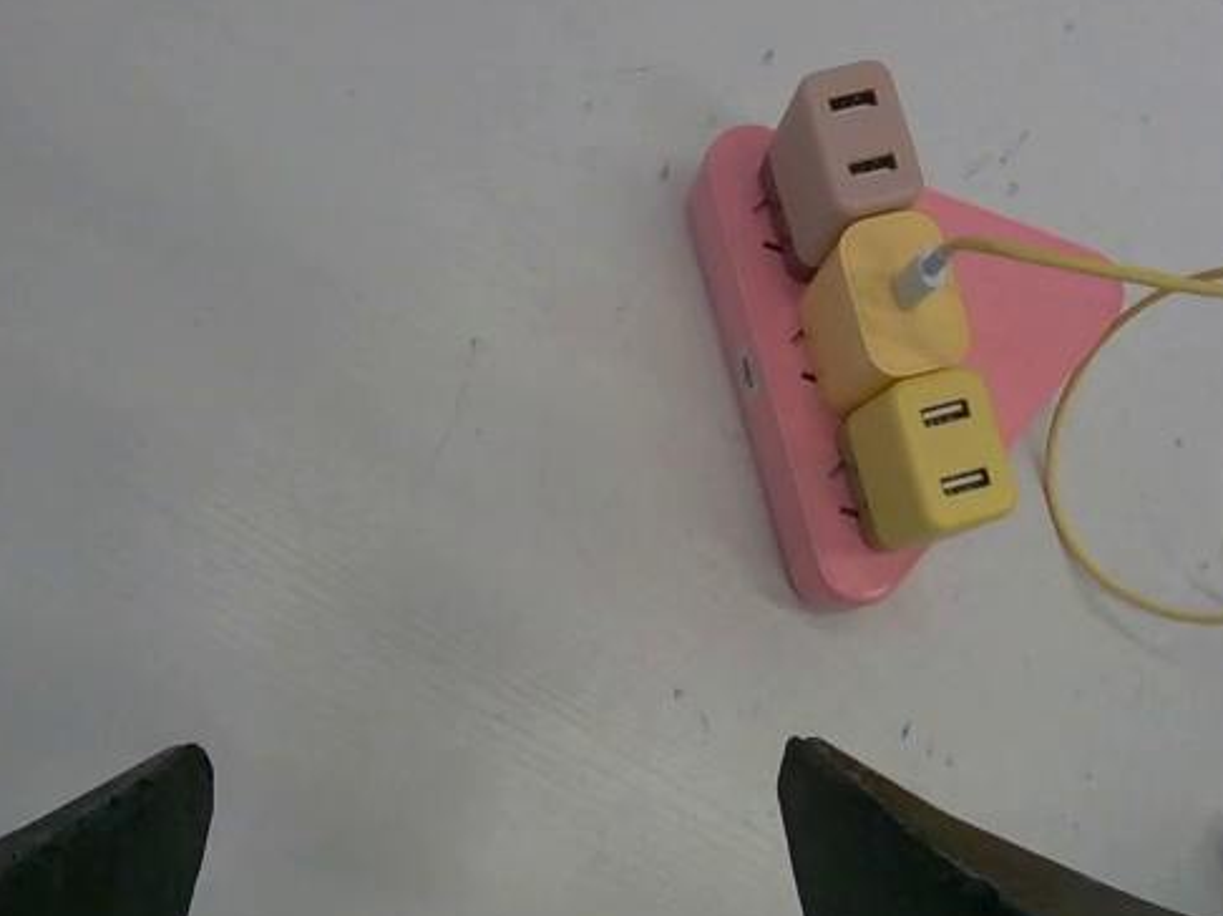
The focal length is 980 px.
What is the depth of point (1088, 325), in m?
0.291
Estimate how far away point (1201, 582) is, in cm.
34.7
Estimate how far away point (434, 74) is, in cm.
31.3
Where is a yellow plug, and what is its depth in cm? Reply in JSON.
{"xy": [869, 343], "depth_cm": 24.8}
